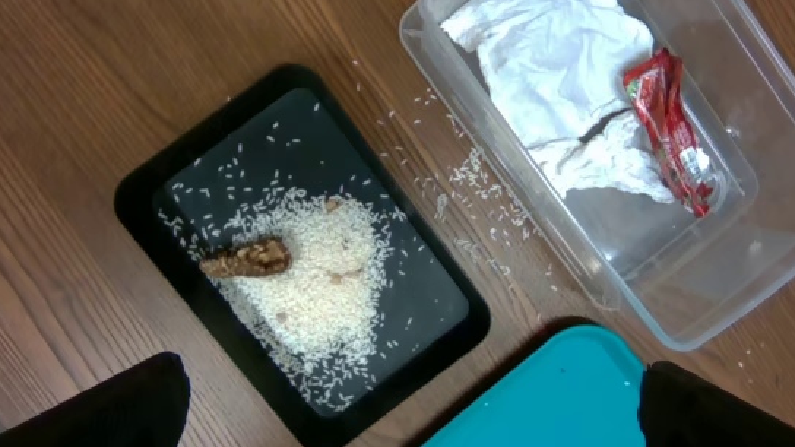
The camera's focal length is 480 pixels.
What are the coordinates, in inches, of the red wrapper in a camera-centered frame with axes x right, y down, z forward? [7.5, -4.2, 15.0]
